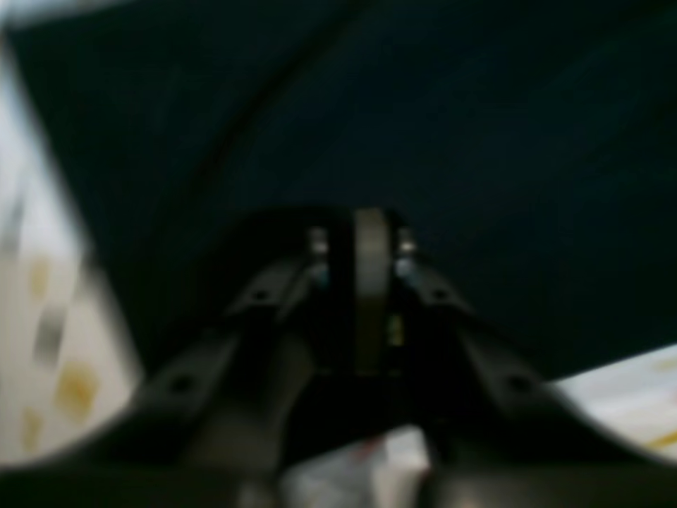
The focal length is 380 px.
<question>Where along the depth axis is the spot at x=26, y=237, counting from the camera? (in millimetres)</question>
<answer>128</answer>
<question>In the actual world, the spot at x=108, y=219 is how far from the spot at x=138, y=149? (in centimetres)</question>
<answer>2.5</answer>
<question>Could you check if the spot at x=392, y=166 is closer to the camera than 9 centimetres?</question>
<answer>no</answer>
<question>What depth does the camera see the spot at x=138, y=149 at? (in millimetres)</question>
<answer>127</answer>
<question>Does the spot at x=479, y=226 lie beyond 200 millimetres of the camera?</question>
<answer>no</answer>
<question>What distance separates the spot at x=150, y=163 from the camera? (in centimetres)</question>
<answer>12.8</answer>
